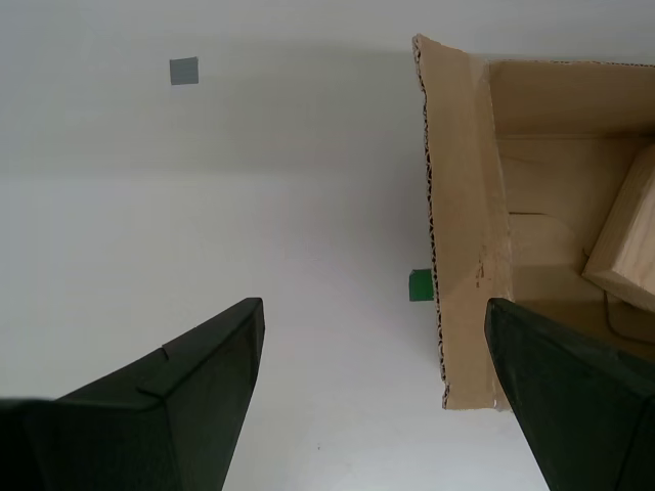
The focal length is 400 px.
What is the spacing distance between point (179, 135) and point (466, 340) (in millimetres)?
284

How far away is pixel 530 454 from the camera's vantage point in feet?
1.010

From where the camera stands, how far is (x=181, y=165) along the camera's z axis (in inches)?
13.05

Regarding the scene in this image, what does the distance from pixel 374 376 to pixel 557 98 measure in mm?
240

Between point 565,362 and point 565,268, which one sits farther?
point 565,268

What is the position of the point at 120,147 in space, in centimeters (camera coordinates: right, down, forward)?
(-18.0, -8.5, 33.2)

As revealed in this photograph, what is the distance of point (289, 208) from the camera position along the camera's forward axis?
0.329 meters

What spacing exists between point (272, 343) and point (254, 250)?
7.5cm

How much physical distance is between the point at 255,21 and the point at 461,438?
38.8cm

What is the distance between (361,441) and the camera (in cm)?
30.7

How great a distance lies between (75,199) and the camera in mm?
325

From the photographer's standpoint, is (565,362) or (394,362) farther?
(394,362)

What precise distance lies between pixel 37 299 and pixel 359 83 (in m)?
0.316

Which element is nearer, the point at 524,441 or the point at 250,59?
the point at 524,441

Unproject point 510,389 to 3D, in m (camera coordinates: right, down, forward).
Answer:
(0.040, 0.032, 0.092)

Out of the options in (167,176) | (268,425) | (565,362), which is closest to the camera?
(565,362)

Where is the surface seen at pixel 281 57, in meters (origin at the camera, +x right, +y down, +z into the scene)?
(-0.047, -0.167, 0.346)

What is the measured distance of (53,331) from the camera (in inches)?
12.24

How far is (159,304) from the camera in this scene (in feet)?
1.037

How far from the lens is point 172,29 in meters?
0.347

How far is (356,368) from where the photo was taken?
12.34 inches

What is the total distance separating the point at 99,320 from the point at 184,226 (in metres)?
0.098

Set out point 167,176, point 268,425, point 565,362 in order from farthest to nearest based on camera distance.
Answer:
point 167,176 > point 268,425 > point 565,362
